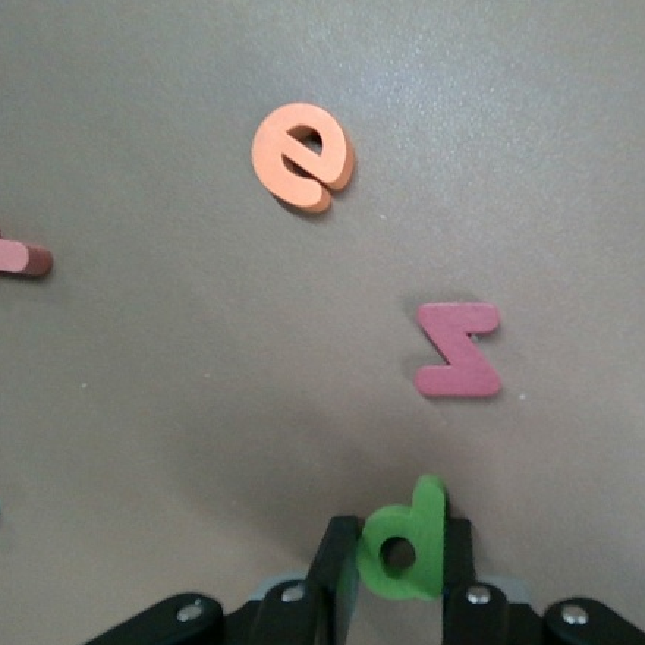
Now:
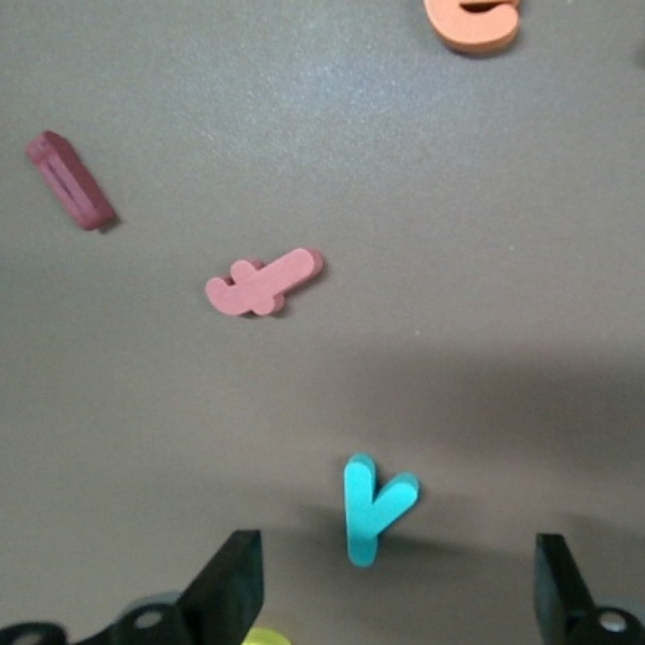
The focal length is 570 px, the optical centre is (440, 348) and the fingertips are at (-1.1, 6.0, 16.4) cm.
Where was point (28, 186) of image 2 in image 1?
out of view
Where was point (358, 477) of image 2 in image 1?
out of view
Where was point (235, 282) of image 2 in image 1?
out of view
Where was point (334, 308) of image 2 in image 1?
[31, 314]
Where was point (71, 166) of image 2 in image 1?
out of view
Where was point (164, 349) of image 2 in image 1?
out of view
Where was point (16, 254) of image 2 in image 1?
out of view
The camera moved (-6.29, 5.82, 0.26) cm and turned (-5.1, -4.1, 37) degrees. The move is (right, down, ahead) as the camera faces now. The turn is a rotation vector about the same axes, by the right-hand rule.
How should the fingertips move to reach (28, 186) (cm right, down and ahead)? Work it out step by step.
Match in image 1: out of view, so can't triangulate
Depth ≈ 17.1 cm
Right of the camera = (x - centre x) × depth / focal length = (28 - 440) × 17.1 / 570 = -12.4 cm
Down from the camera = (y - centre y) × depth / focal length = (186 - 348) × 17.1 / 570 = -4.9 cm
From the fingertips = (right, down, depth) - fingertips = (-12.4, -4.9, 17.1) - (-1.1, 6.0, 16.4) = (-11.3, -10.9, 0.7) cm
Would closing now pinch that exact spot? no
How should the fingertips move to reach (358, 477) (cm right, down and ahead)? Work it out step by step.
Match in image 1: out of view, so can't triangulate
Depth ≈ 17.3 cm
Right of the camera = (x - centre x) × depth / focal length = (358 - 440) × 17.3 / 570 = -2.5 cm
Down from the camera = (y - centre y) × depth / focal length = (477 - 348) × 17.3 / 570 = 3.9 cm
From the fingertips = (right, down, depth) - fingertips = (-2.5, 3.9, 17.3) - (-1.1, 6.0, 16.4) = (-1.4, -2.1, 0.9) cm
Would closing now pinch that exact spot? no
